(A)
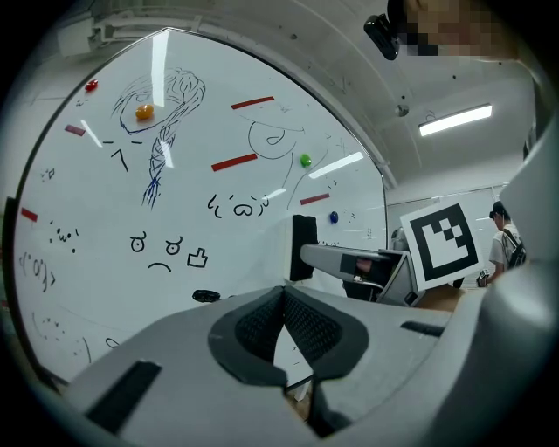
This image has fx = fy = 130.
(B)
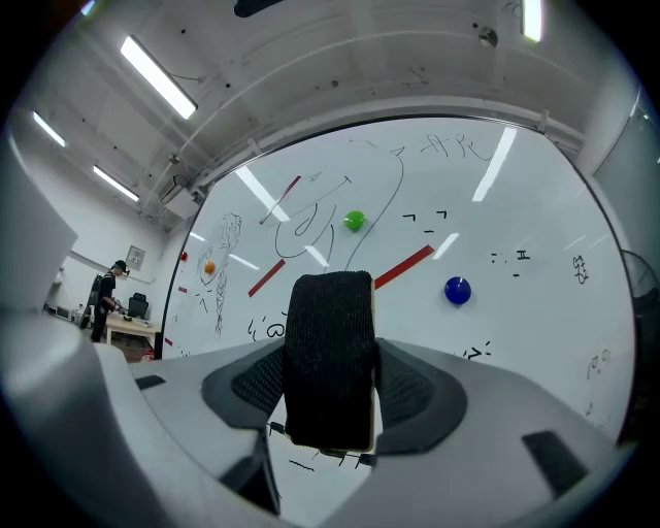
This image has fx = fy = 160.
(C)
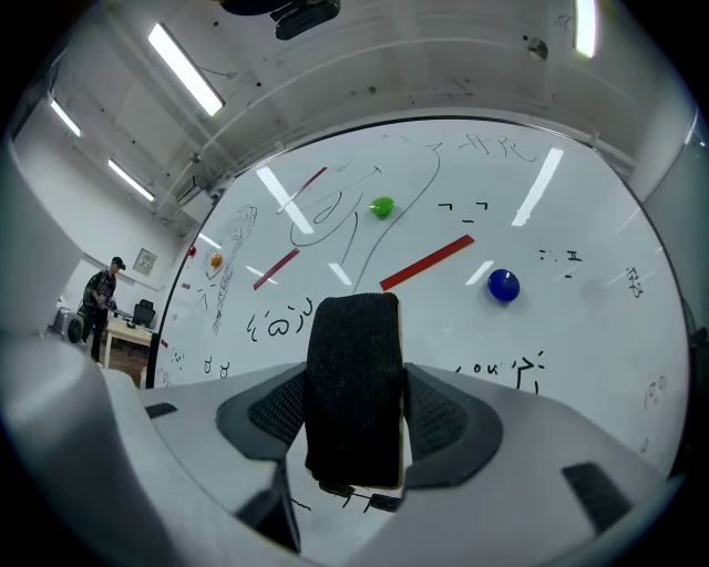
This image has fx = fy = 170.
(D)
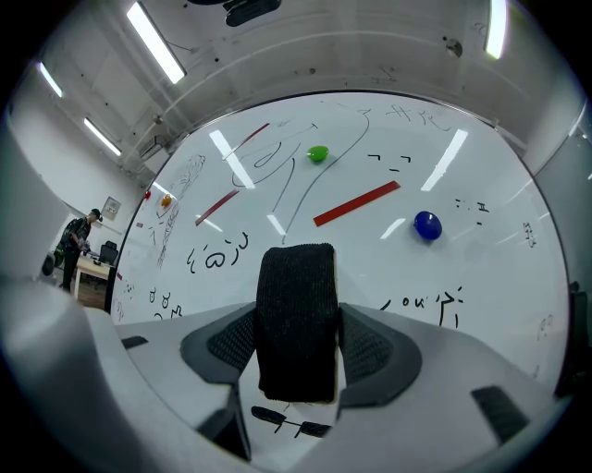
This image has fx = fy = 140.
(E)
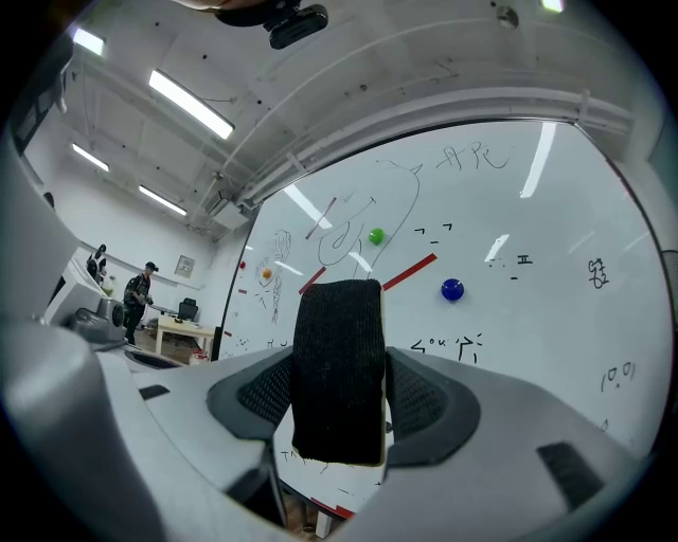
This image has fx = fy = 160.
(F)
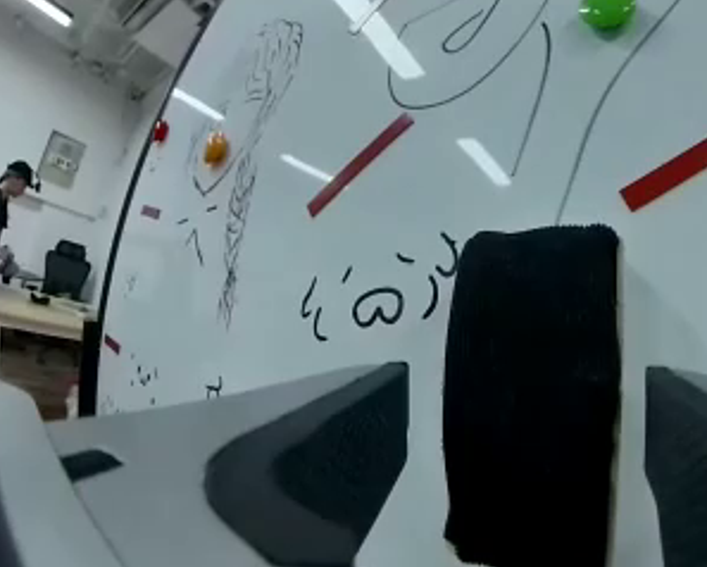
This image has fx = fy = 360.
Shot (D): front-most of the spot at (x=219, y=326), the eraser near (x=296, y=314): The spot at (x=219, y=326).
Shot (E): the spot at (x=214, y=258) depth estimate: 391 cm.
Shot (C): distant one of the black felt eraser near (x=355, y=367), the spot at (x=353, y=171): The spot at (x=353, y=171).
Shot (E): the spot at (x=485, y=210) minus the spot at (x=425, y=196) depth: -7 cm.
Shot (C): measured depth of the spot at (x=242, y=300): 20 cm.
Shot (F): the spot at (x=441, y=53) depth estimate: 17 cm.
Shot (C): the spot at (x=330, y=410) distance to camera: 9 cm.
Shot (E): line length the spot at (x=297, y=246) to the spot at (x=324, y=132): 197 cm.
